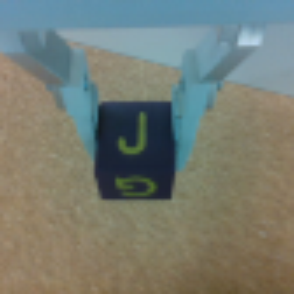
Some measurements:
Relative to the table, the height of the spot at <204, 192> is 0.0 centimetres.
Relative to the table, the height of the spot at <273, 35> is 8.2 centimetres.
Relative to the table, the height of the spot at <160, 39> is 3.4 centimetres.
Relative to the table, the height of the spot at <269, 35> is 8.1 centimetres.
